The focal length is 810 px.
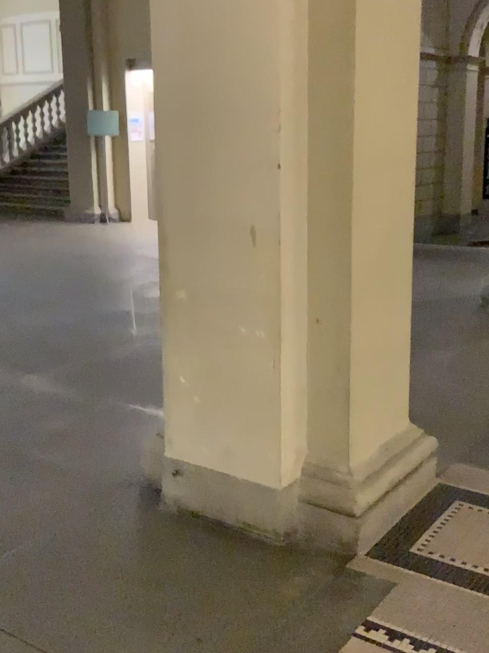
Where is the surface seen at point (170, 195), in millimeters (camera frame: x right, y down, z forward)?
(-275, -491, 3016)

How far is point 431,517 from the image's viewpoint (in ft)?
10.5

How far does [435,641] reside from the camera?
2.43 meters

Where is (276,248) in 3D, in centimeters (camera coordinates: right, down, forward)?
(11, -27, 281)

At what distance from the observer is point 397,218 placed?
10.0ft

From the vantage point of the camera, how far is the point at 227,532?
10.2ft

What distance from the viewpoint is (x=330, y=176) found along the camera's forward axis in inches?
113

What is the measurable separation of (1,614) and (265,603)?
2.76 ft

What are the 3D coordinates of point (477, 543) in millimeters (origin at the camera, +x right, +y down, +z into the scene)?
(849, 789, 2990)

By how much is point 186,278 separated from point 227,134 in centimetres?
57

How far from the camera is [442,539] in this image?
119 inches

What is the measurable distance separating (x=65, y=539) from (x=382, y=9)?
2.26 metres

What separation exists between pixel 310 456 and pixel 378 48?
1533 mm

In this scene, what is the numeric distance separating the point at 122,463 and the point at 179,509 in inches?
22.1

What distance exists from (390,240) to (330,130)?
0.50 meters

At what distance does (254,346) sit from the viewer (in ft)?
9.59

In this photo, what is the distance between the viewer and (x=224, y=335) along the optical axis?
3.01m

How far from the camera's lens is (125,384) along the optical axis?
16.0ft
